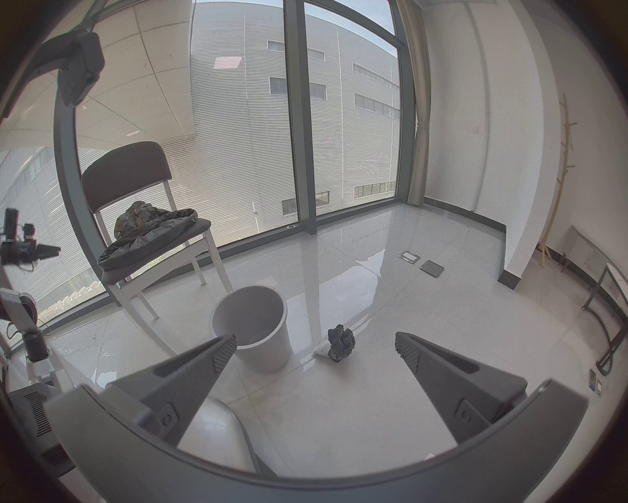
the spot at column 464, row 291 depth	718 mm.
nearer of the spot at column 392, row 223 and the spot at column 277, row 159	The spot at column 277, row 159.
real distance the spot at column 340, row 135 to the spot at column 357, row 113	320 mm.
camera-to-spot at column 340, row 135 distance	1287 mm.
